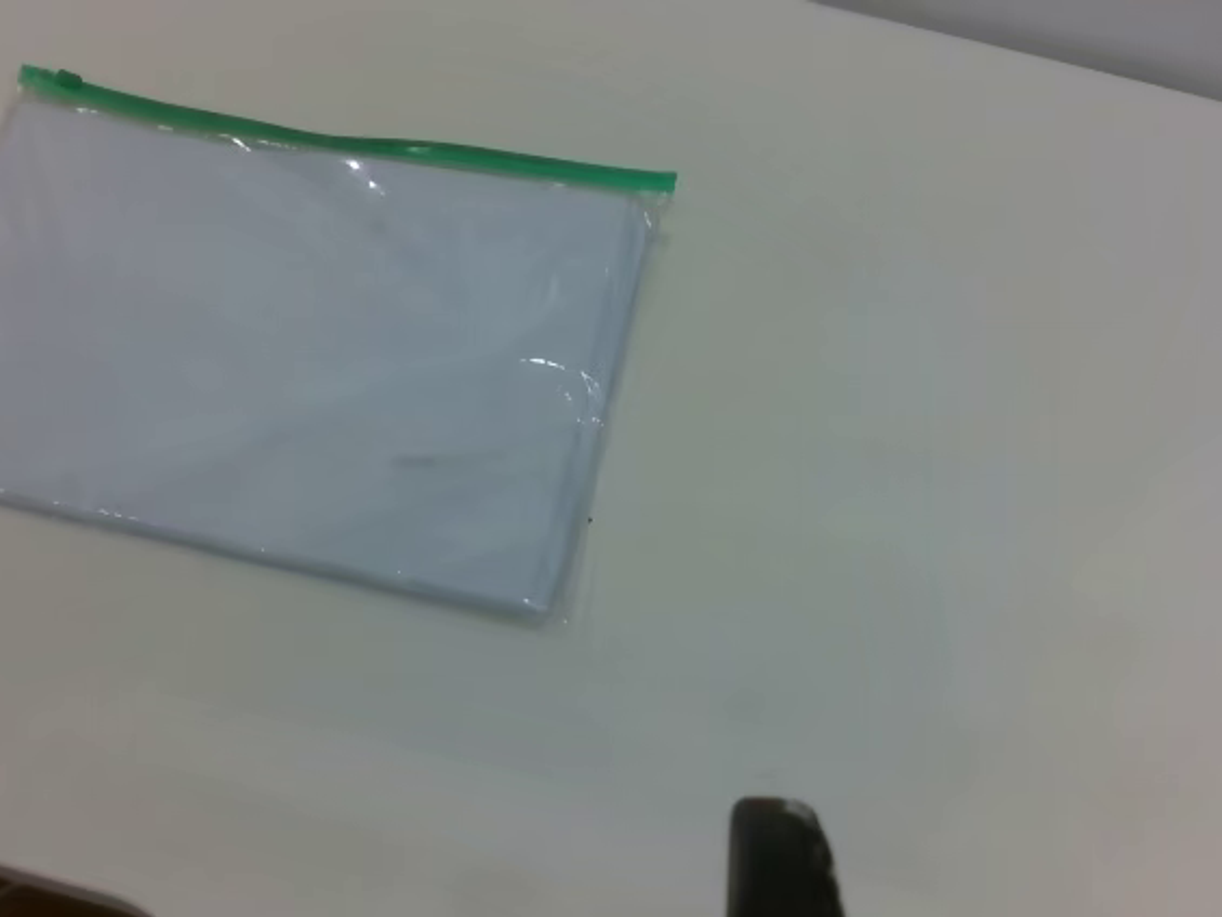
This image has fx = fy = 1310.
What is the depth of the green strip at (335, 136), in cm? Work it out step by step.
True span ≈ 31.0 cm
Endpoints: (20, 84), (671, 192)
Span in the image = √((671 − 20)² + (192 − 84)²) = 660 px
Depth = focal length × true span / span in the image = 1310 × 31.0 / 660 = 61.5 cm
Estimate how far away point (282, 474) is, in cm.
52.1
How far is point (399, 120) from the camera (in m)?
0.631
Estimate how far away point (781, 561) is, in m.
0.513
